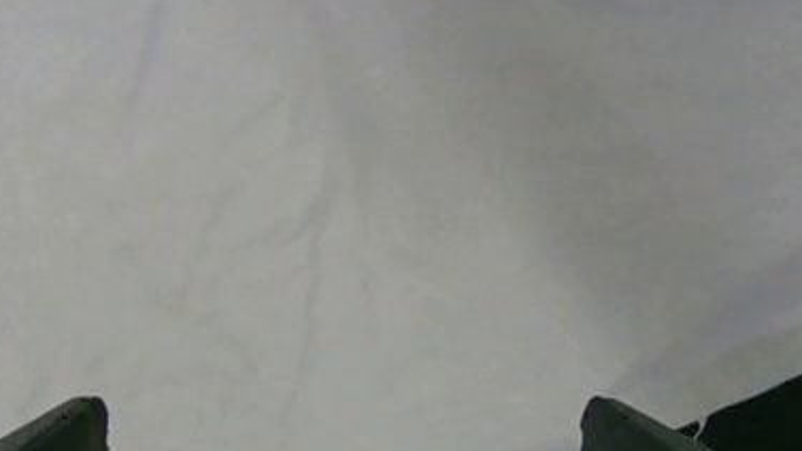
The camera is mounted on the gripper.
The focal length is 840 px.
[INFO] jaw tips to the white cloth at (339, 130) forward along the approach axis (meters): 0.17
